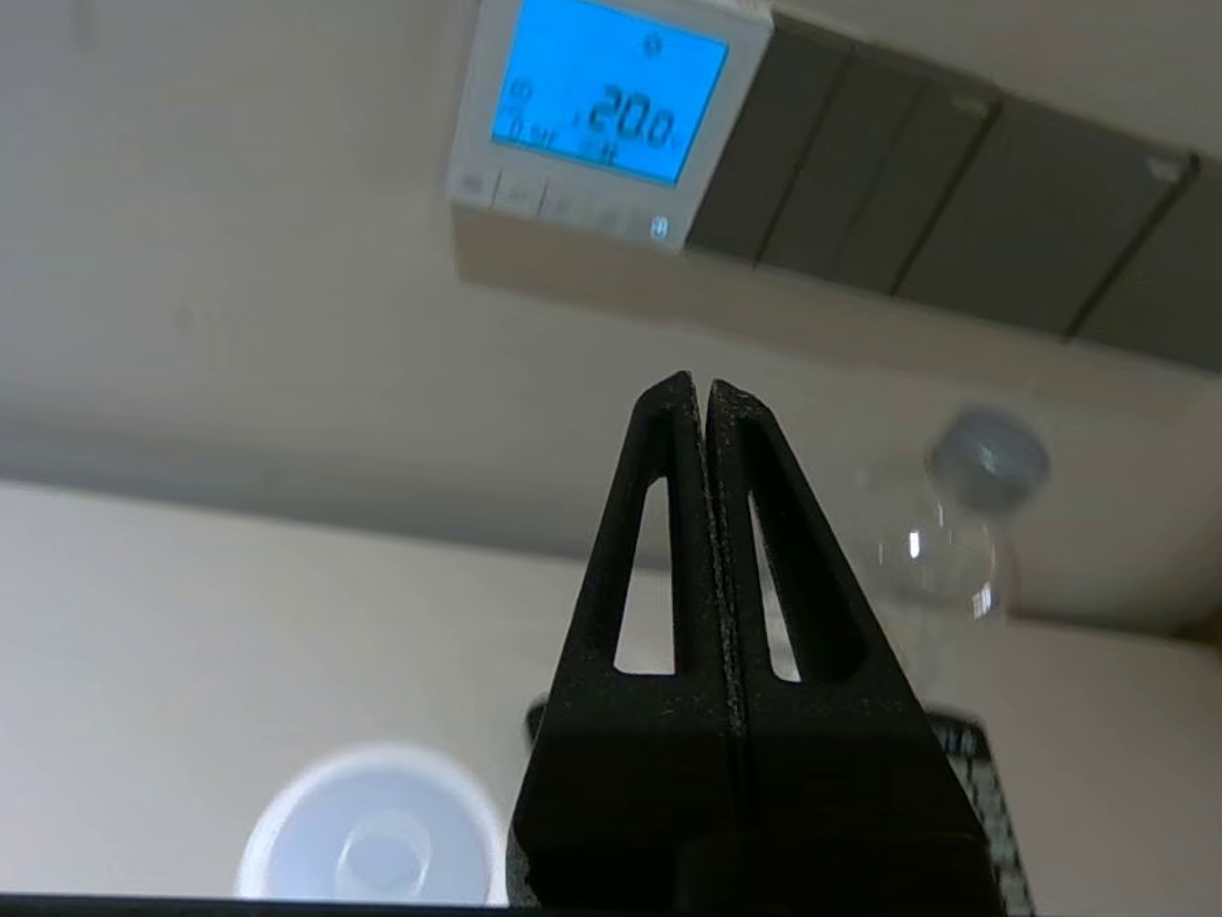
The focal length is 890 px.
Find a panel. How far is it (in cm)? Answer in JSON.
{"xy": [606, 96], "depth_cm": 28.6}
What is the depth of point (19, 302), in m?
0.343
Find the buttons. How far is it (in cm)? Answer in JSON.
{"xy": [574, 206], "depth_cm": 31.0}
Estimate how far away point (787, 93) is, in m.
0.291
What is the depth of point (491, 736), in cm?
36.6
